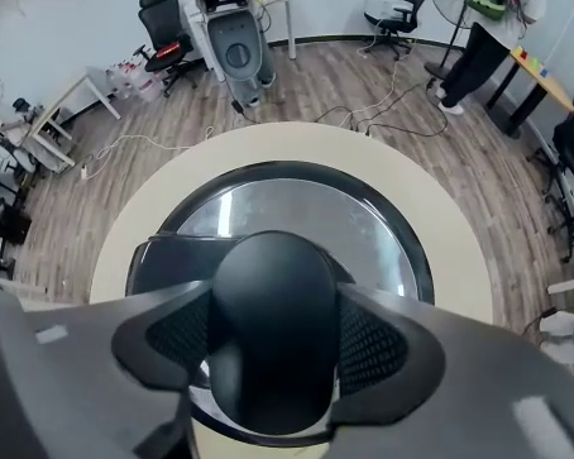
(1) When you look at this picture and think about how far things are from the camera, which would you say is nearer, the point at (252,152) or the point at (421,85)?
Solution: the point at (252,152)
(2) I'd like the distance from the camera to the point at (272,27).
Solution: around 1.61 m
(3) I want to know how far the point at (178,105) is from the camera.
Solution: around 1.70 m
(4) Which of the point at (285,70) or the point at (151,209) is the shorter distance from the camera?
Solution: the point at (151,209)
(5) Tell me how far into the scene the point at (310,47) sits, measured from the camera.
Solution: around 1.80 m
